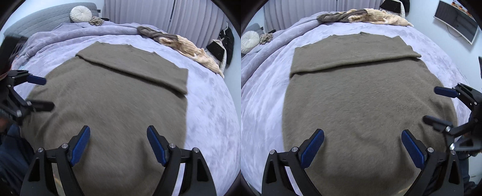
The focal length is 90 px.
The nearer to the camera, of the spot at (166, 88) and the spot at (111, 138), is the spot at (111, 138).
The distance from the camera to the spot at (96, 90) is 19.7 cm.
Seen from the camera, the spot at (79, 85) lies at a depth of 20.8 cm.
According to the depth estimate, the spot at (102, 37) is 49.0 cm from the camera.
